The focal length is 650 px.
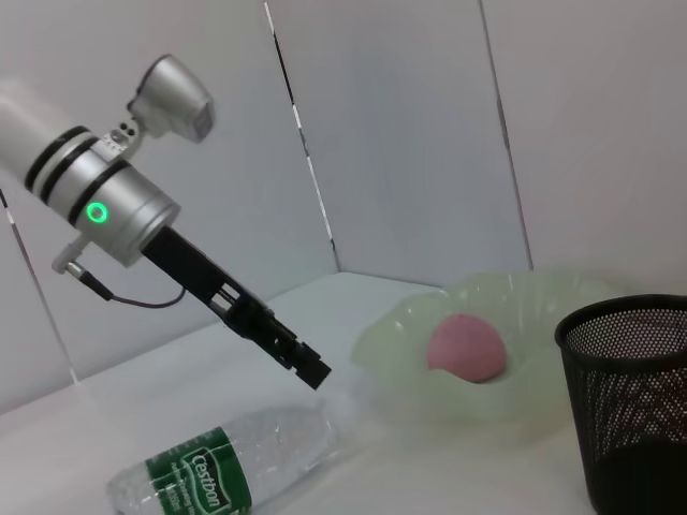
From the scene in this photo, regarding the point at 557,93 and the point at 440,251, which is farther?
the point at 440,251

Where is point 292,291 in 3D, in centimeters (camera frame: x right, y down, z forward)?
(-8.7, 4.8, 96.4)

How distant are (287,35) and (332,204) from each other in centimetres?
24.0

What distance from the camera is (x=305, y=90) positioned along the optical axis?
0.900m

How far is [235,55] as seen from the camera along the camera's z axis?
0.888 meters

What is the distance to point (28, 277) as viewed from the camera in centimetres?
78.3

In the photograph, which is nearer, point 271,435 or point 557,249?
point 271,435

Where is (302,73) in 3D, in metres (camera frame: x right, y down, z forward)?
(-0.067, -0.254, 0.891)

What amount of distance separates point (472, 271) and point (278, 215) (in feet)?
1.090

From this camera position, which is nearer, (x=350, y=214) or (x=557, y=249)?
(x=557, y=249)

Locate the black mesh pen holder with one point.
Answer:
(633,397)

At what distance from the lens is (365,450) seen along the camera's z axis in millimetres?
492

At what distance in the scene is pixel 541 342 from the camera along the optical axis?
1.842 ft

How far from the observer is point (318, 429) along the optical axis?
50.5cm

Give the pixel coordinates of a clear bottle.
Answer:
[231, 467]

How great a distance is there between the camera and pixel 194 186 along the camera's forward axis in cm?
88.0

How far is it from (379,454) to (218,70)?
1.955ft

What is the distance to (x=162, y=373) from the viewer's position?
766 millimetres

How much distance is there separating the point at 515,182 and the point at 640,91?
0.161m
